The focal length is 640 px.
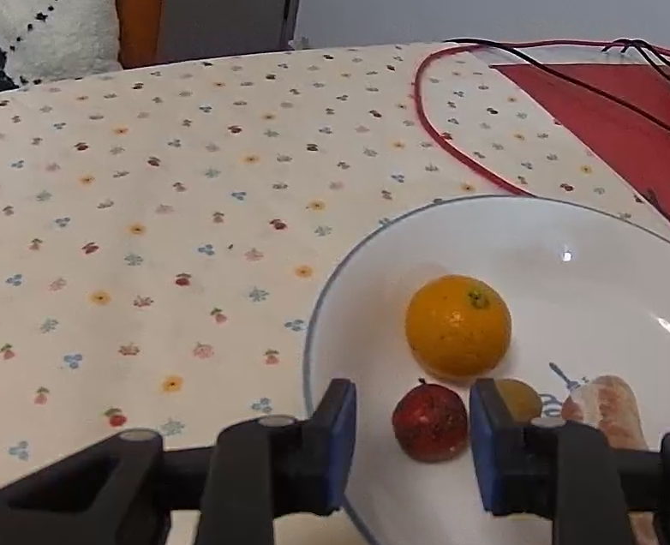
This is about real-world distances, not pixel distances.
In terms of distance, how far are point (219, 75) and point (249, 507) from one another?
36.3cm

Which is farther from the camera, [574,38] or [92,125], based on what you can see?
[574,38]

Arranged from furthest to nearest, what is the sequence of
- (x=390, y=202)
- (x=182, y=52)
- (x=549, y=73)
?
(x=182, y=52) → (x=549, y=73) → (x=390, y=202)

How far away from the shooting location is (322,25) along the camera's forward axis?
5.692 ft

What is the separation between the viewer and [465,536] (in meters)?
0.189

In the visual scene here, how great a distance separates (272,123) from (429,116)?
10.2 cm

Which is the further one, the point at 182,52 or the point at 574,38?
the point at 182,52

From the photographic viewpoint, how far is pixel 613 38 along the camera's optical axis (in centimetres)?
88.5

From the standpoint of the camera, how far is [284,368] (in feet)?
0.773

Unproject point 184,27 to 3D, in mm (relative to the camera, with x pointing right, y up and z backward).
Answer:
(-460, 711, -1753)

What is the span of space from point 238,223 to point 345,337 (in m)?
0.104

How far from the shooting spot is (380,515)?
16.8cm

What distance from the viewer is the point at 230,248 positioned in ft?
0.921

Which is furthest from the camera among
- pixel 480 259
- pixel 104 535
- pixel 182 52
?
pixel 182 52

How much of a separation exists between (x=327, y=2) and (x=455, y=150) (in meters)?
1.483

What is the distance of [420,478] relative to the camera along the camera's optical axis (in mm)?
202

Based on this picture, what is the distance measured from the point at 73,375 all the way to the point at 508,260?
18.2cm

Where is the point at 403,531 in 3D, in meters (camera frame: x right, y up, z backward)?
(0.018, -0.074, -0.170)

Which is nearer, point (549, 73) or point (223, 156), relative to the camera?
point (223, 156)

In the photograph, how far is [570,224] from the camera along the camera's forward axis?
0.270 m

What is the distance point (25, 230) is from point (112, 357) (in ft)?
0.292

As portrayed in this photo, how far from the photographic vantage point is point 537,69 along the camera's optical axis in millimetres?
479

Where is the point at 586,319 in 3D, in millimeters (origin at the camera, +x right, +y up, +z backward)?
(108, -21, -261)
